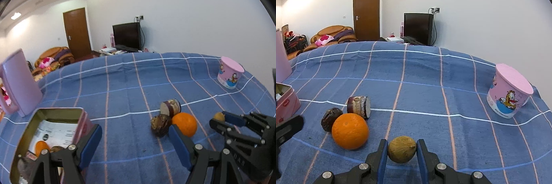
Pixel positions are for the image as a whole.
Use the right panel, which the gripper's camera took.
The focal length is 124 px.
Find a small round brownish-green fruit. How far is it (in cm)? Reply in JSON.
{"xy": [402, 151], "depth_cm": 10.7}
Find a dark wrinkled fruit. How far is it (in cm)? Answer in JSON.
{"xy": [330, 120], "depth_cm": 14.4}
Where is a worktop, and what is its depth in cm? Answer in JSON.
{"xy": [420, 69], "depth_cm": 27.5}
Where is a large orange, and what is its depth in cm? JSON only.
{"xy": [350, 131], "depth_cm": 12.8}
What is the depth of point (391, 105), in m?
0.206
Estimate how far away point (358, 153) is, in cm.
14.1
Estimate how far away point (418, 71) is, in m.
0.276
